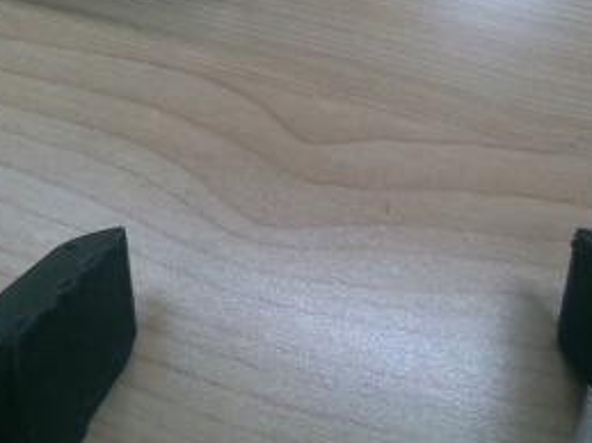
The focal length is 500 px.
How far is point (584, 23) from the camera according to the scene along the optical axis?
0.459 ft

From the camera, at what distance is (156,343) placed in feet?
0.327

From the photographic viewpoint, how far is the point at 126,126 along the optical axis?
4.93 inches

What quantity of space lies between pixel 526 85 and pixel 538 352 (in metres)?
0.071

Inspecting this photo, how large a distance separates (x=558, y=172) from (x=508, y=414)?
5.9cm

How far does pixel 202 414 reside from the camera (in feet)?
0.307

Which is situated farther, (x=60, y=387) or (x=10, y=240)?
(x=10, y=240)

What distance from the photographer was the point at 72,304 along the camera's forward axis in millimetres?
69

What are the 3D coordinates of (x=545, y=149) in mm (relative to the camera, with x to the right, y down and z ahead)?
(61, -18, 120)

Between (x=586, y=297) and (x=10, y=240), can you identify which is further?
(x=10, y=240)

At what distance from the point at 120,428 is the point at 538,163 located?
10.8cm

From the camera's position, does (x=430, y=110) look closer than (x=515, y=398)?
No

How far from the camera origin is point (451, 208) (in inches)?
4.45

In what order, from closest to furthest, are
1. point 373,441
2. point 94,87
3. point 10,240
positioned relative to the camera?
point 373,441, point 10,240, point 94,87

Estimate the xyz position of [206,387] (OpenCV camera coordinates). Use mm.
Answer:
(-17, 32, 96)

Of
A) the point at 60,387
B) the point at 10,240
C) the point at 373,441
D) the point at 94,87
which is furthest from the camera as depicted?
the point at 94,87

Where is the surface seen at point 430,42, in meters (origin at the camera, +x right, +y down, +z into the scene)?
(0.038, -0.050, 0.137)

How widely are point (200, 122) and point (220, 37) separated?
30 mm

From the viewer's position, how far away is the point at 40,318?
0.202 feet

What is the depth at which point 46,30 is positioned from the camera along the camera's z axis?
0.465 feet

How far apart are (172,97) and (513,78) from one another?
0.090m

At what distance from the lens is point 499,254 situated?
107mm
